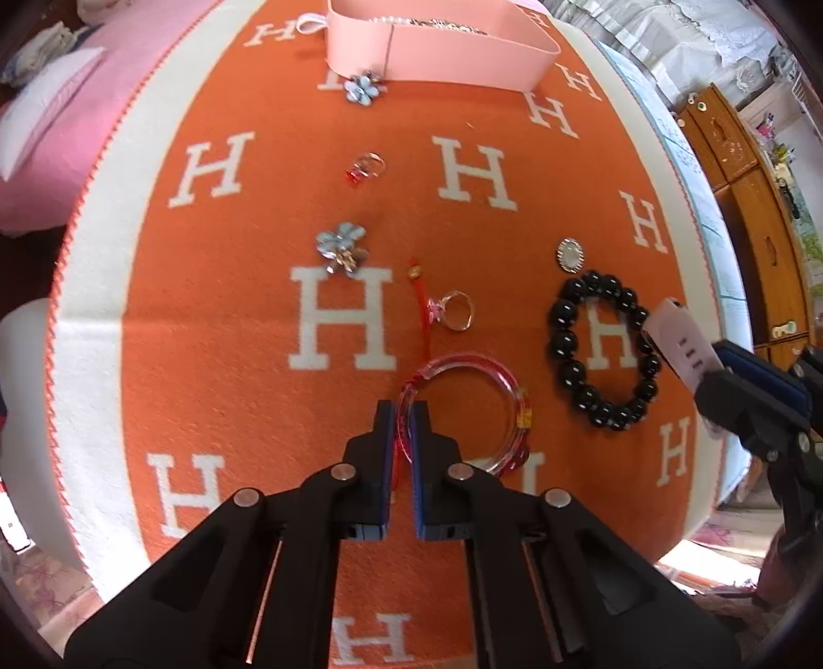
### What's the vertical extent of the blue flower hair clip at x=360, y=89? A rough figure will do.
approx. 17 mm

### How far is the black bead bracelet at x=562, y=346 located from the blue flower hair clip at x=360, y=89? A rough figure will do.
approx. 184 mm

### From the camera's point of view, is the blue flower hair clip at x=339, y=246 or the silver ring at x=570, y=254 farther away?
the silver ring

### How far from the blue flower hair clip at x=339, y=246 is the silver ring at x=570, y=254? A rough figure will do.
approx. 125 mm

